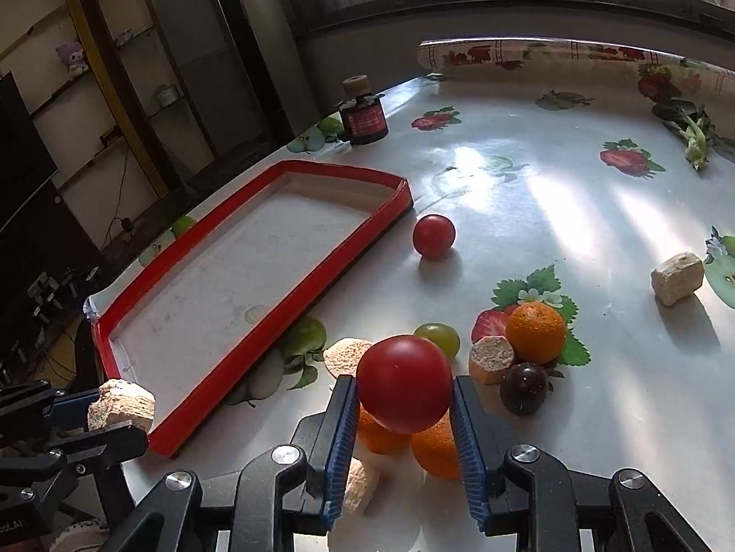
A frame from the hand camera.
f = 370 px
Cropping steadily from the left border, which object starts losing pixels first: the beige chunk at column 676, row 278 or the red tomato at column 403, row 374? the red tomato
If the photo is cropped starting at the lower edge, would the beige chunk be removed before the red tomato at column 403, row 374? no
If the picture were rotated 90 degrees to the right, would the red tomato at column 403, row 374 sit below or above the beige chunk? above
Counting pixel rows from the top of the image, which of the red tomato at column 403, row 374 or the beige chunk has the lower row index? the beige chunk
